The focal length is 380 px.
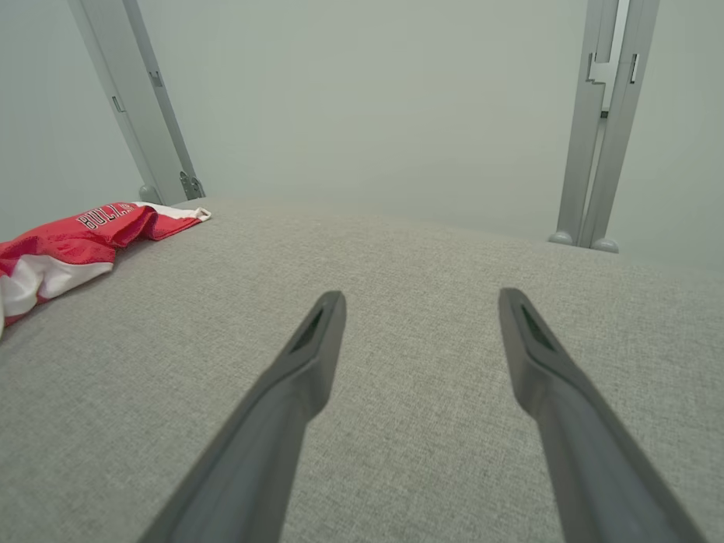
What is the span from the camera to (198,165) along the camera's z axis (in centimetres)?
109.8

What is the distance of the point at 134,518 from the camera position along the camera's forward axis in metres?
0.175

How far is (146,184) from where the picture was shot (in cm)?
111.2

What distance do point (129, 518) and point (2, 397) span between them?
0.498 feet

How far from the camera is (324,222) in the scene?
16.78 inches

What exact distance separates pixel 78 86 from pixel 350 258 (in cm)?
102.3

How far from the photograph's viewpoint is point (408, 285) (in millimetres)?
289

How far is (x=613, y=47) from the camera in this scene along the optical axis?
0.451 metres

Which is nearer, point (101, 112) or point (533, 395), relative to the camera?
point (533, 395)

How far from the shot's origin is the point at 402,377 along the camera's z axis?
0.696ft

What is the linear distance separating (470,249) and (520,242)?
51 millimetres

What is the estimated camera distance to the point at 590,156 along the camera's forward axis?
528mm

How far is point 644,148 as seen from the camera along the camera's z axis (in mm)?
483

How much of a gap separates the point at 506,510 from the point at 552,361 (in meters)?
0.105

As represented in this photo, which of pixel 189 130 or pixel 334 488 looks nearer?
pixel 334 488

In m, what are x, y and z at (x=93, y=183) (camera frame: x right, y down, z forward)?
(-0.684, -0.224, 1.042)

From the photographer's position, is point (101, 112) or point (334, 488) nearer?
point (334, 488)

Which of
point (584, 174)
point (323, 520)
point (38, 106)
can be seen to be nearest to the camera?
point (323, 520)

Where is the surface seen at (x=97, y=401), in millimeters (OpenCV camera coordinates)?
(-154, 76, 238)

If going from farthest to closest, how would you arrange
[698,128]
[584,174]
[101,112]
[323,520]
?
1. [101,112]
2. [584,174]
3. [698,128]
4. [323,520]

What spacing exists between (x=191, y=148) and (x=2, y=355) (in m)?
0.899

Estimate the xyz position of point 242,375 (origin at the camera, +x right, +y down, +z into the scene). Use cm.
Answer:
(-7.0, 6.1, 23.5)

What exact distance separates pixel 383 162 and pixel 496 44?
0.285 meters
